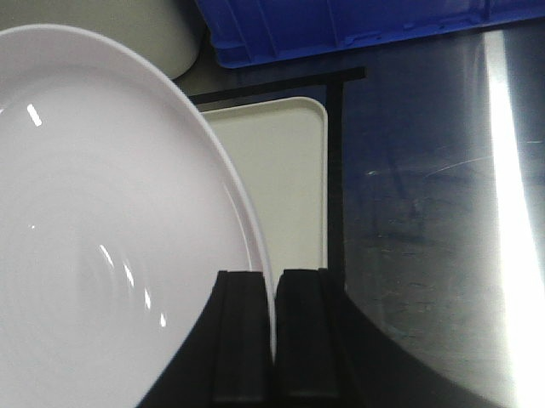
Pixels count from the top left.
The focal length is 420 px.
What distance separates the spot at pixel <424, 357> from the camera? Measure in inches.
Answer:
10.1 in
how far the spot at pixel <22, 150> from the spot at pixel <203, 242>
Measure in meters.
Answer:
0.089 m
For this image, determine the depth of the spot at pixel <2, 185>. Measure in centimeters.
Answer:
17.6 cm
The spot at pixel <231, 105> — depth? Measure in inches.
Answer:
17.3 in
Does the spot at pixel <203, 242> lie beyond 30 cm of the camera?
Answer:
no
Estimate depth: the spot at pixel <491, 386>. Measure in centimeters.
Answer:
23.8 cm
